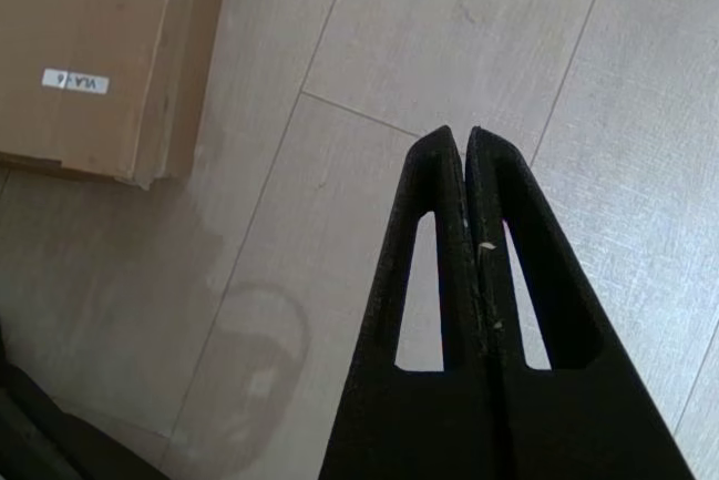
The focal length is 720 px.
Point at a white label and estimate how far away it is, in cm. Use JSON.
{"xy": [68, 80], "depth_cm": 45.9}
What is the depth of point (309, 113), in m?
0.64
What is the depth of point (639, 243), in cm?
66.1
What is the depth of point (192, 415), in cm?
64.3
